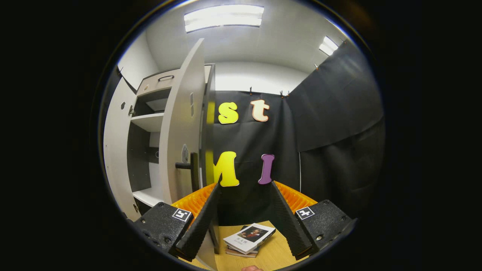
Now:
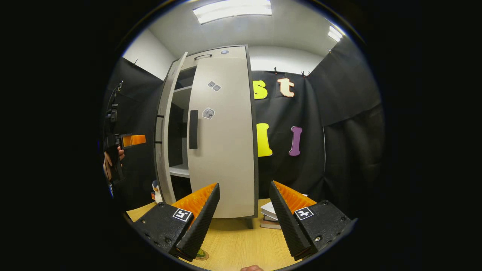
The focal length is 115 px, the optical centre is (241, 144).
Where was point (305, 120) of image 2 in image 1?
[279, 146]
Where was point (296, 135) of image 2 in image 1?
[267, 163]
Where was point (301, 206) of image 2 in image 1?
on the gripper
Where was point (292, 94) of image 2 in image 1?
[265, 118]
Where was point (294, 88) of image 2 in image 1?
[269, 111]
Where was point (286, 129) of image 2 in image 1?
[256, 157]
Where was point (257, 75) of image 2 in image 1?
[229, 96]
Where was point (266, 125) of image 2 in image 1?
[233, 154]
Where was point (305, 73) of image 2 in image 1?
[284, 94]
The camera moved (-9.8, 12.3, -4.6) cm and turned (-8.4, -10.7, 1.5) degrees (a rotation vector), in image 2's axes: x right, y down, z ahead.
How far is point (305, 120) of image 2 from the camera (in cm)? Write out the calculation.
In image 1: (279, 146)
Lens distortion: too large to triangulate
Estimated depth ≈ 83.6 cm
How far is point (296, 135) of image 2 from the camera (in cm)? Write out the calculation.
In image 1: (267, 163)
Lens distortion: too large to triangulate
Estimated depth ≈ 83.5 cm
